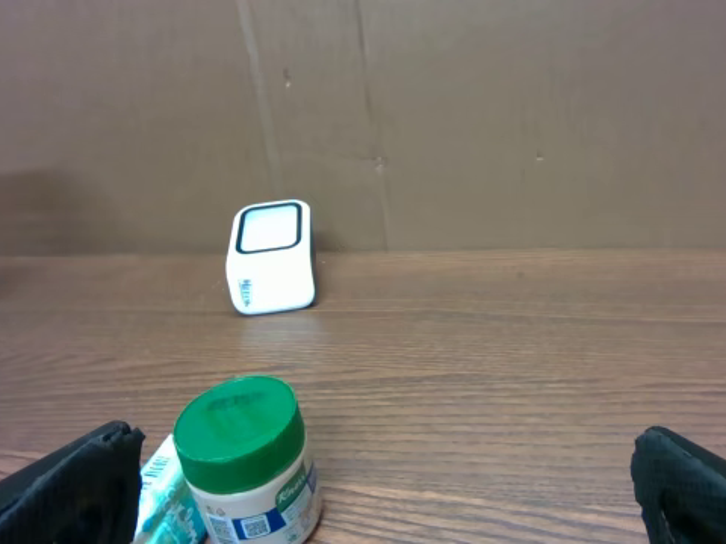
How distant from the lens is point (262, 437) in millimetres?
251

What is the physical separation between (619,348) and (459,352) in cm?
13.6

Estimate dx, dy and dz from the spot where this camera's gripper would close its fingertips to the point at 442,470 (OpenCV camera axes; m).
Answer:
(0.045, 0.095, 0.222)

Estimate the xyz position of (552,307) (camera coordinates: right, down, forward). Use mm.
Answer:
(189, 35, 474)

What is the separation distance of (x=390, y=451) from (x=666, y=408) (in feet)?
0.65

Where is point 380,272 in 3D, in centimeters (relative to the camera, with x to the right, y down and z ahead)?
(2.3, 0.1, 60.0)

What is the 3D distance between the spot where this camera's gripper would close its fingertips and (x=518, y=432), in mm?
273

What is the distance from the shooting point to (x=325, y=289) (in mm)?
580

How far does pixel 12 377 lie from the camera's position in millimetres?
497

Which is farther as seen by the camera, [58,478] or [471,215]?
[471,215]

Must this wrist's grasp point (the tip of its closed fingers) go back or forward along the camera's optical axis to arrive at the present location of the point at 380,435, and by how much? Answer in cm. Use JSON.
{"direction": "forward", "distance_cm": 25.9}

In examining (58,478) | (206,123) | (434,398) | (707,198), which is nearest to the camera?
(58,478)

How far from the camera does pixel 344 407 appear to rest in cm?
38.7

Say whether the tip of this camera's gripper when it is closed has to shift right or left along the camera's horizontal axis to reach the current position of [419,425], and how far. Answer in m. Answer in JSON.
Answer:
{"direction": "right", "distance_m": 0.035}

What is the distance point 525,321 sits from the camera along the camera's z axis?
1.514ft

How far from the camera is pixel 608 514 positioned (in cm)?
26.9

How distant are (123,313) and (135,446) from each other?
54.9 centimetres

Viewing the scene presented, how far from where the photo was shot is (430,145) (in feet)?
1.91

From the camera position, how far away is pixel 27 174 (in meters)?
0.78

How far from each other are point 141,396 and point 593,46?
1.824ft

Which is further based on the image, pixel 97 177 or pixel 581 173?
pixel 97 177

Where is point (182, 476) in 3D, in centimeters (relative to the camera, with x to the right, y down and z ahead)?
(-10.1, 11.5, 28.2)

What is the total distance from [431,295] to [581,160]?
23.3 cm

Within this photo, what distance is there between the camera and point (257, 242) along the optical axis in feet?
1.79

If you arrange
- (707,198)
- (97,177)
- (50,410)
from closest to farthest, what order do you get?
(50,410)
(707,198)
(97,177)

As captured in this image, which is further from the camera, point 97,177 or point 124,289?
point 97,177

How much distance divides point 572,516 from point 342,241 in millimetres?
464
